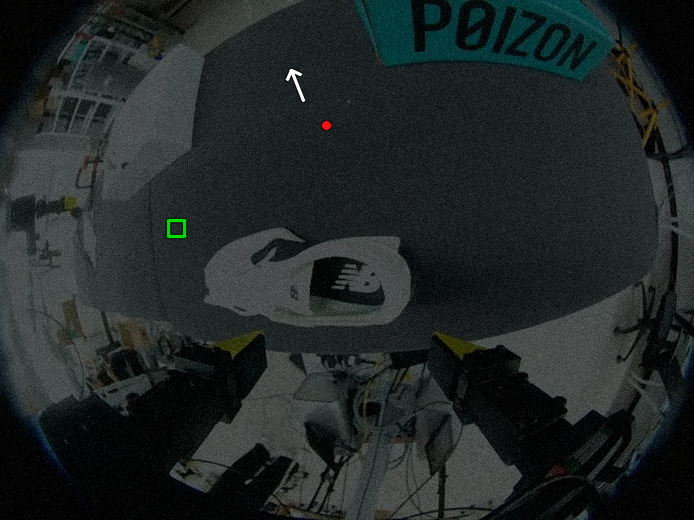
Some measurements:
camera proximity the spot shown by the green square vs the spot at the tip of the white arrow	The spot at the tip of the white arrow
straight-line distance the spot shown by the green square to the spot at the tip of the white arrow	37 centimetres
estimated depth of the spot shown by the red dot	28 centimetres
